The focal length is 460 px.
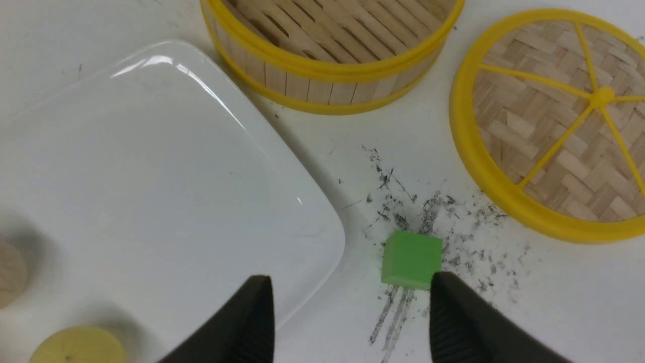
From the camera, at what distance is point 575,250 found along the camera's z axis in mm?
380

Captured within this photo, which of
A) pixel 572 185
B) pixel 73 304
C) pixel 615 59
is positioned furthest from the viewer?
pixel 615 59

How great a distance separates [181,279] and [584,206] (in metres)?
0.32

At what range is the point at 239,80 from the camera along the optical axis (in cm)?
39.9

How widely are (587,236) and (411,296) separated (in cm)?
15.1

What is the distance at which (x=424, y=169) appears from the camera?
15.37 inches

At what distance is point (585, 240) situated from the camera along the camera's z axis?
369 mm

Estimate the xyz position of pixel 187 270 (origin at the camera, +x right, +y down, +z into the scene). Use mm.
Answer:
(-107, 60, 337)

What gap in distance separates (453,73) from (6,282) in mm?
389

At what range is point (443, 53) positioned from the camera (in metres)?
0.43

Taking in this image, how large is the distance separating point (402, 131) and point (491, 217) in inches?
4.10

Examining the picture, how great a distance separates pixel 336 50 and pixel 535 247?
22.9cm

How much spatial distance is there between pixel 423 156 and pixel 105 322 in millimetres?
276

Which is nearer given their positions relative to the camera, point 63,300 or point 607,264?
point 63,300

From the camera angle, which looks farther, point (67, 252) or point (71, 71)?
point (71, 71)

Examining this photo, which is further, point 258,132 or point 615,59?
point 615,59

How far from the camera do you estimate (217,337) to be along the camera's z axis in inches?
3.36

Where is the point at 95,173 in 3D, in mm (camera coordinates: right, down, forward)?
(-183, -13, 354)

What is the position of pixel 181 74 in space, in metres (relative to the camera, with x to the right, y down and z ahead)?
(-0.128, -0.098, 0.390)

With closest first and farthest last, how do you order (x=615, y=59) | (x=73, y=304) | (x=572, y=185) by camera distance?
1. (x=73, y=304)
2. (x=572, y=185)
3. (x=615, y=59)

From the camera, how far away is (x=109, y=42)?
0.40 m

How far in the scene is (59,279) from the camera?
0.33m

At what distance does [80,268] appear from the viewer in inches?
12.98
